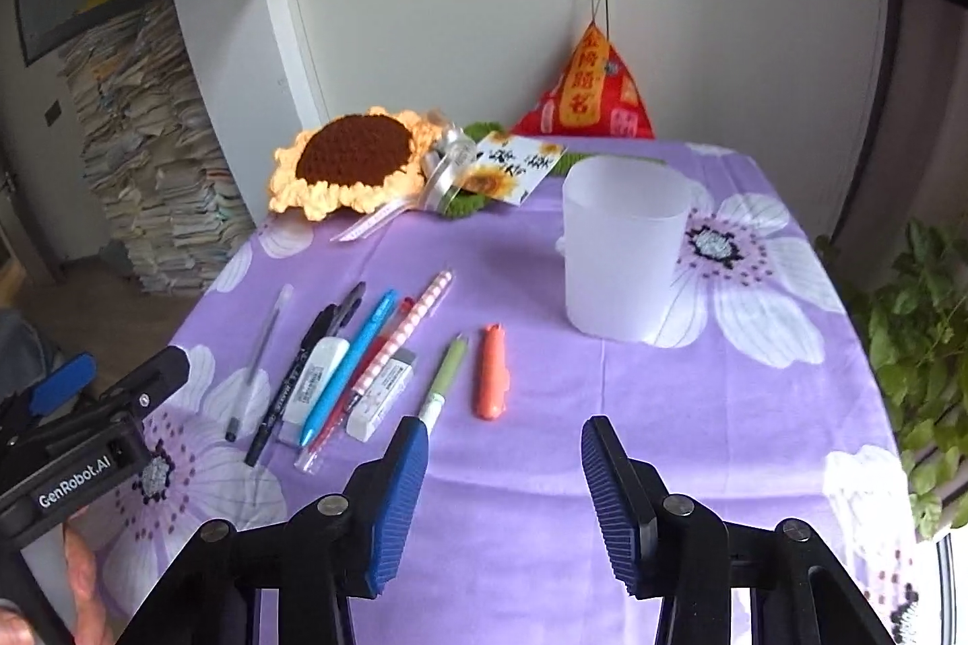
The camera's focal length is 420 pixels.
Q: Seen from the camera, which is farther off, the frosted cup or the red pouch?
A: the red pouch
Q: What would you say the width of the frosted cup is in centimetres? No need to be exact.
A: 6 cm
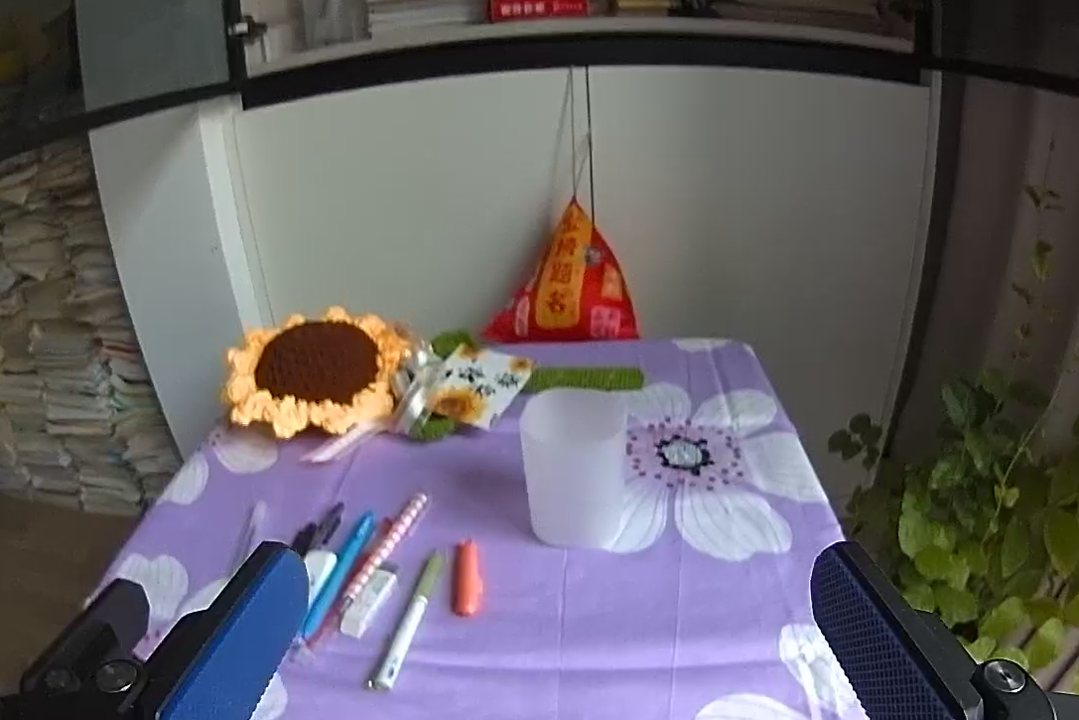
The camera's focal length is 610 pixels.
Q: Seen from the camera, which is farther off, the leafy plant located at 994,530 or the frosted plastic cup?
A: the leafy plant
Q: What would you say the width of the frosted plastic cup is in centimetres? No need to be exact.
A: 6 cm
